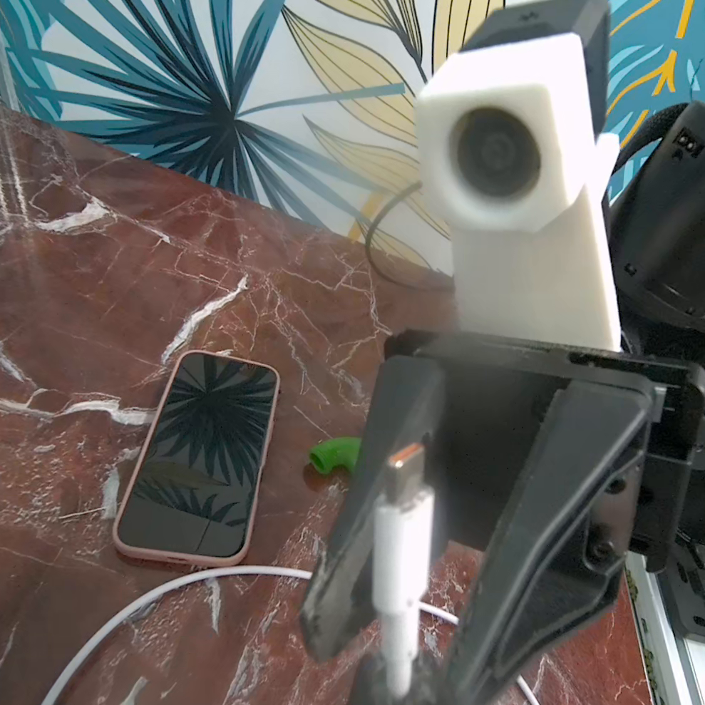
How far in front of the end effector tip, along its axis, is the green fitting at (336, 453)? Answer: About 22.1 centimeters along the axis.
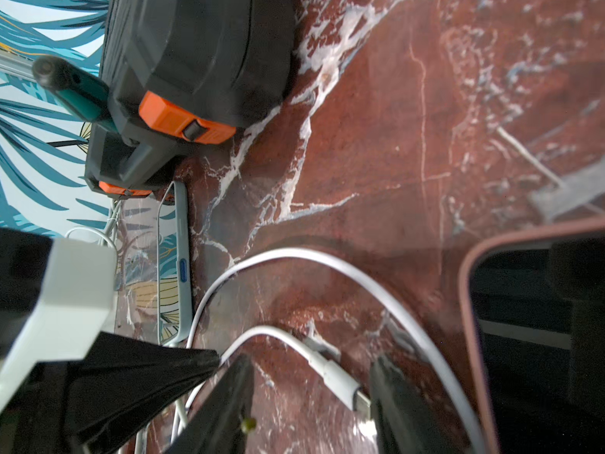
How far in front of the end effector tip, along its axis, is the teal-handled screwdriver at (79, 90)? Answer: About 12.1 centimeters along the axis.
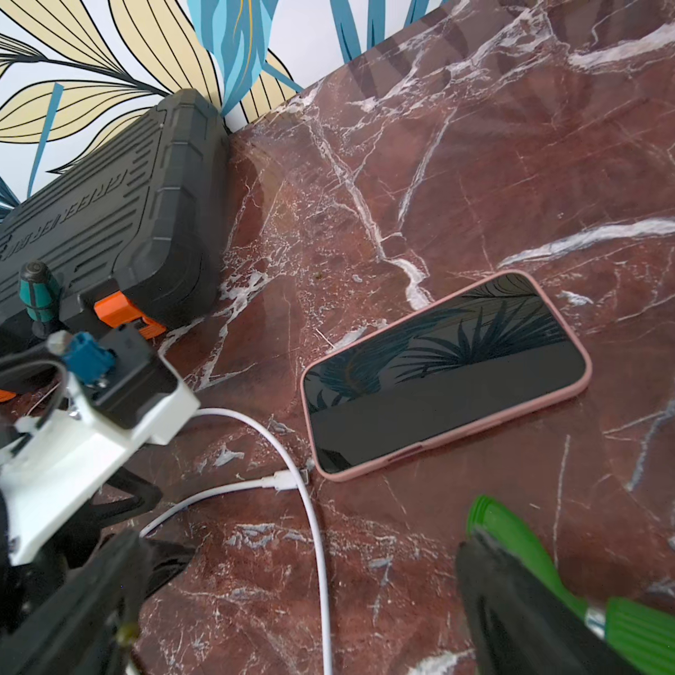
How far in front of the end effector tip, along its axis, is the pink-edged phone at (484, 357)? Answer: About 11.7 centimeters along the axis.
